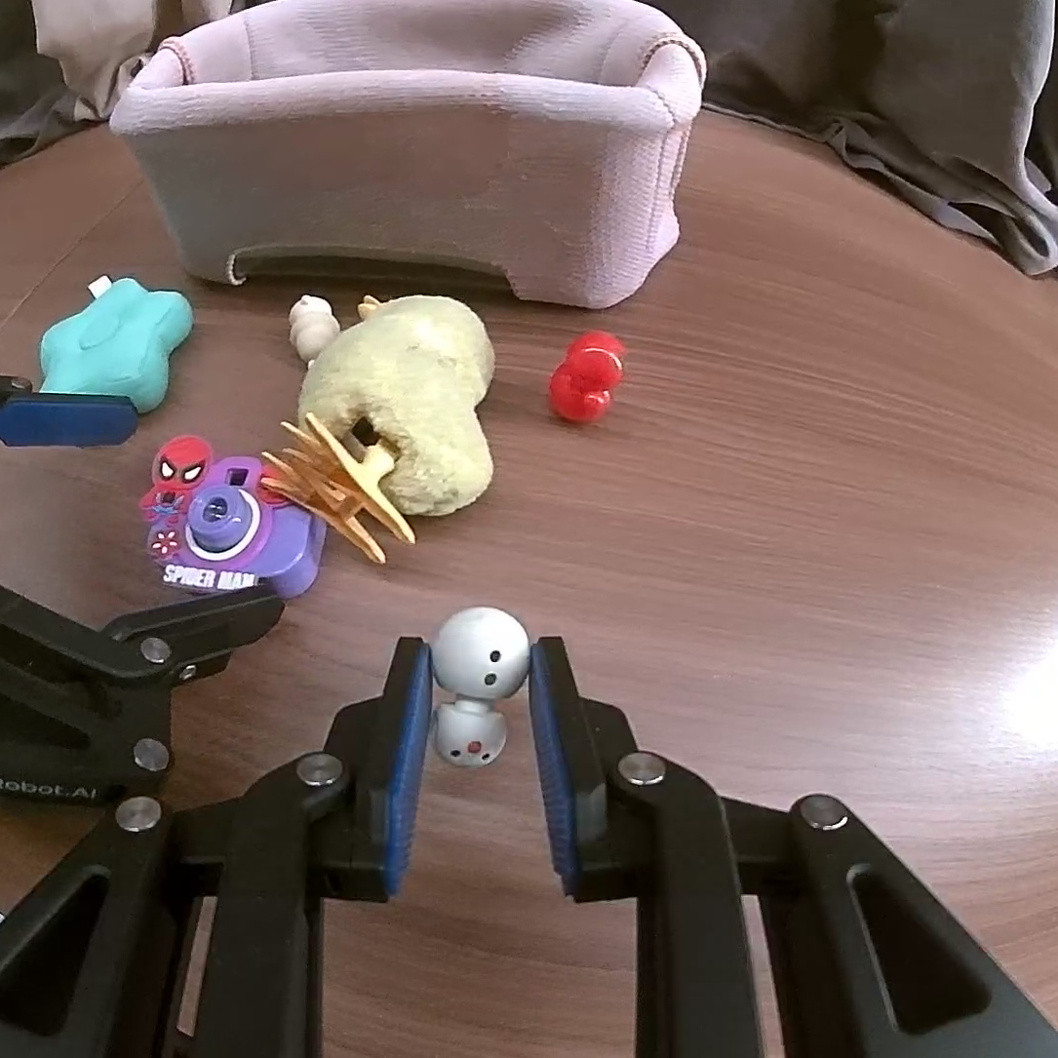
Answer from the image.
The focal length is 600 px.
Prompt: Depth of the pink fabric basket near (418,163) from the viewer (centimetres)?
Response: About 18.0 cm

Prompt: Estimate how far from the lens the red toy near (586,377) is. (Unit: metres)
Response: About 0.187 m

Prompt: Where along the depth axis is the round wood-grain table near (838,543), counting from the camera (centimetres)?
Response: About 18.1 cm

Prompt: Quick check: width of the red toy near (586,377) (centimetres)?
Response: About 2.0 cm

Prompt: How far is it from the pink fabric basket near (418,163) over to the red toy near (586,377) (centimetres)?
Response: About 9.3 cm

